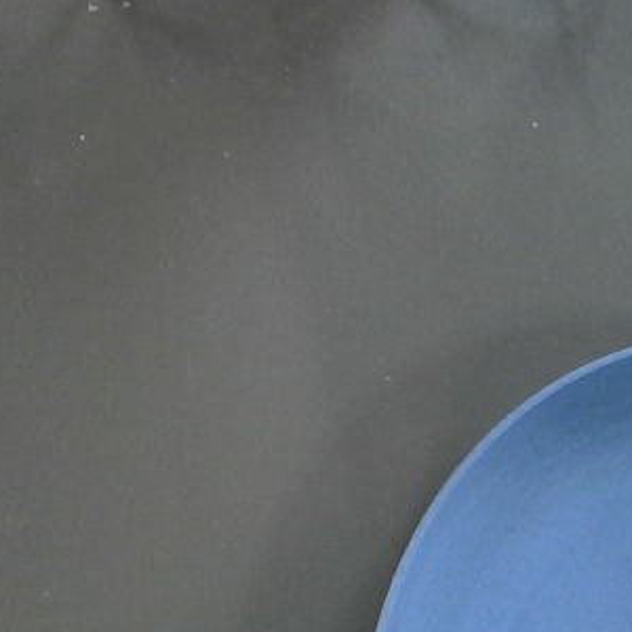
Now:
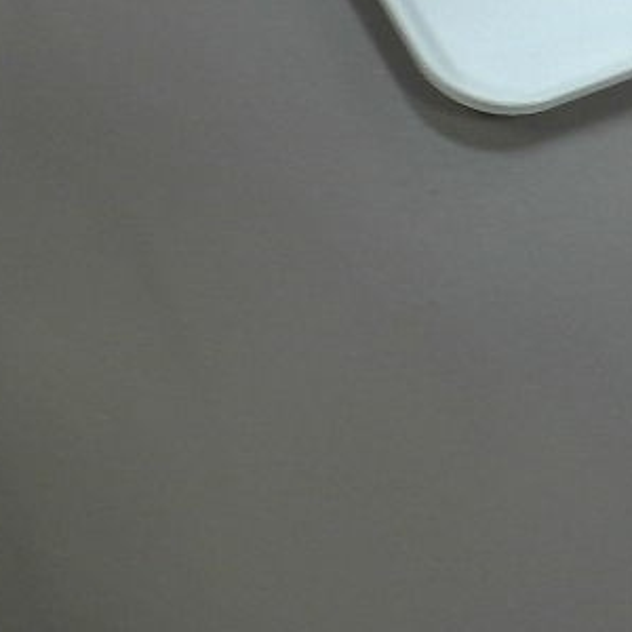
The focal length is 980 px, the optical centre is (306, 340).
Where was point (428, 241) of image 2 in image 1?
out of view
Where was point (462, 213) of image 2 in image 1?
out of view
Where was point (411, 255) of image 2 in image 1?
out of view
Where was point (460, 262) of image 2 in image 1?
out of view
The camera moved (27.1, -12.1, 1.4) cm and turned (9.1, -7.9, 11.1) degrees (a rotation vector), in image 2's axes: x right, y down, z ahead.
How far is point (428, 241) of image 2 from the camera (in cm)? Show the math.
Same point in image 1: out of view, so can't triangulate
Depth ≈ 34.0 cm
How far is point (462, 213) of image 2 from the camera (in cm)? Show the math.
Same point in image 1: out of view, so can't triangulate
Depth ≈ 34.5 cm
